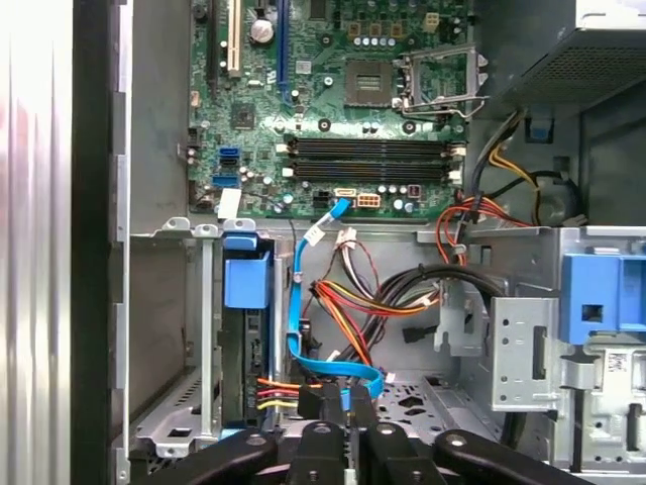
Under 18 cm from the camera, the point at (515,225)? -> No.
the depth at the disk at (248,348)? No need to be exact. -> Around 22 cm.
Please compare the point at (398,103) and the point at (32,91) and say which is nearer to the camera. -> The point at (32,91).
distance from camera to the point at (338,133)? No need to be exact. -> Around 36 cm.
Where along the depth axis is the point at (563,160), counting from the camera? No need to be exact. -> Around 36 cm.
